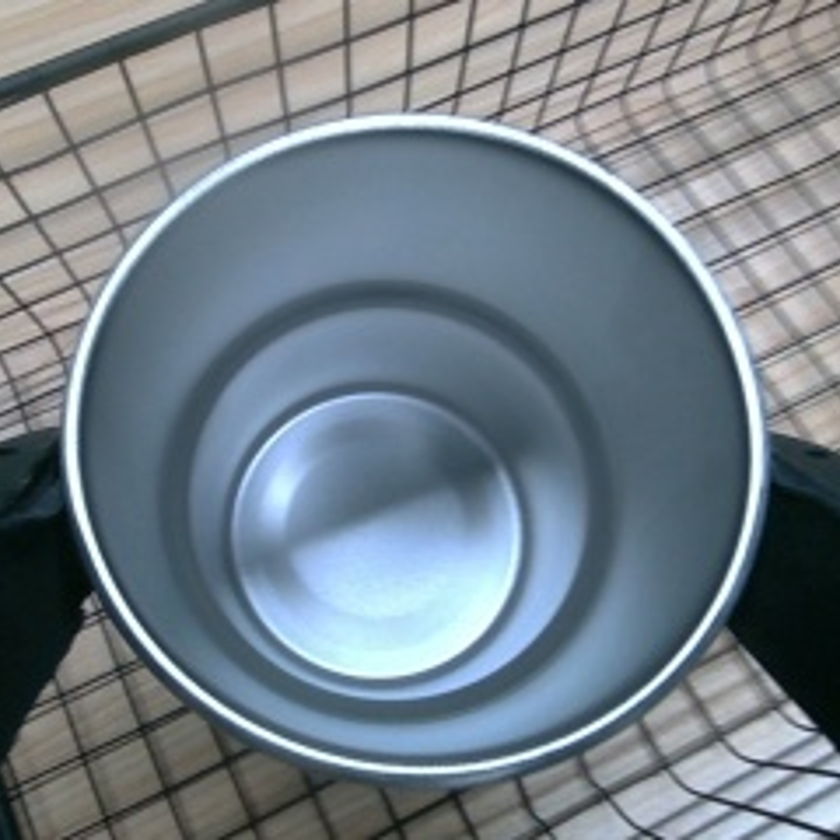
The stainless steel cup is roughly 0.069 m across.
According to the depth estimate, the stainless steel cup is 0.130 m from the camera.
